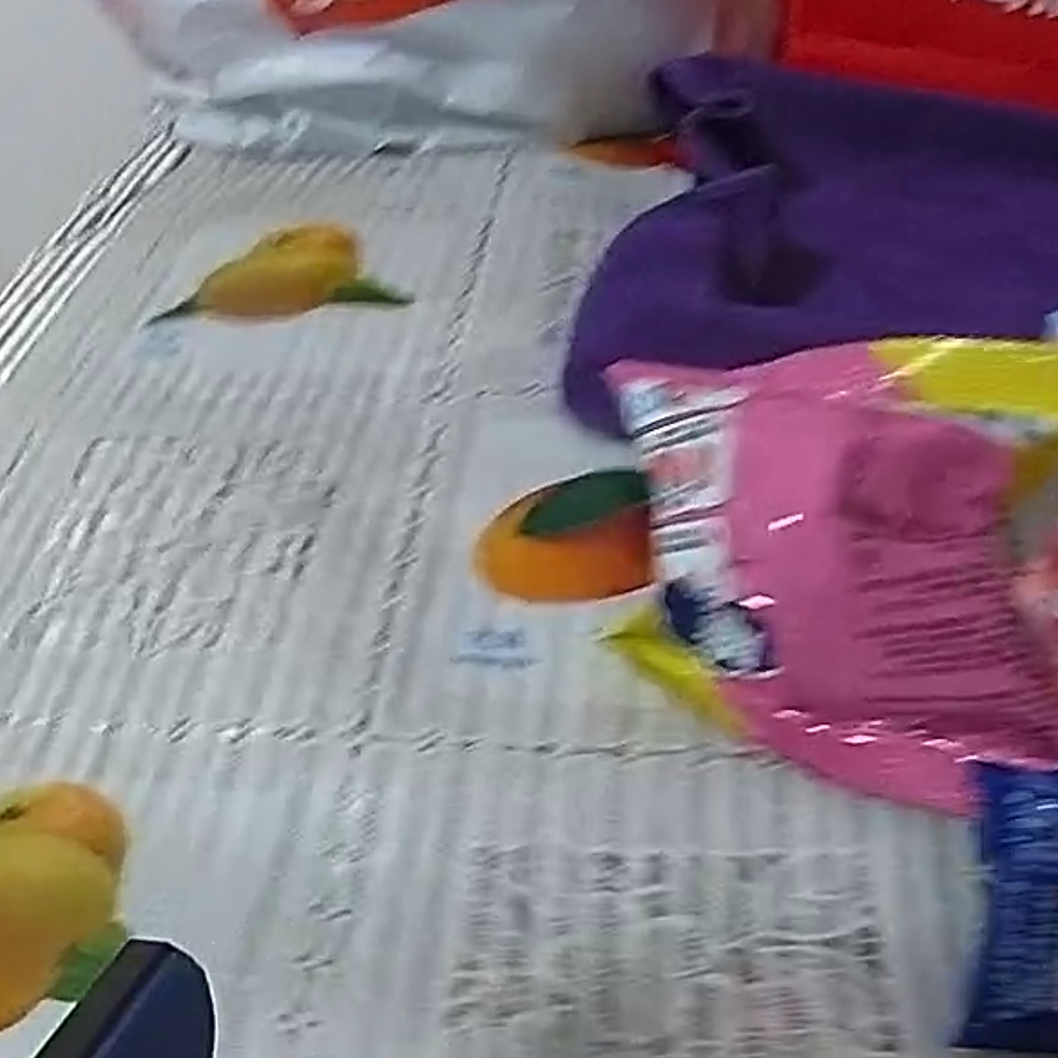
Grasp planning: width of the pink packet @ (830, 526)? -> Around 6.7 centimeters across.
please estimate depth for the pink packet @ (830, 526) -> The pink packet @ (830, 526) sits about 19.1 centimeters away.
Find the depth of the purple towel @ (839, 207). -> Close to 39.2 centimeters.
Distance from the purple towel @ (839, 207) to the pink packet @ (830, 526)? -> They're about 24.9 centimeters apart.
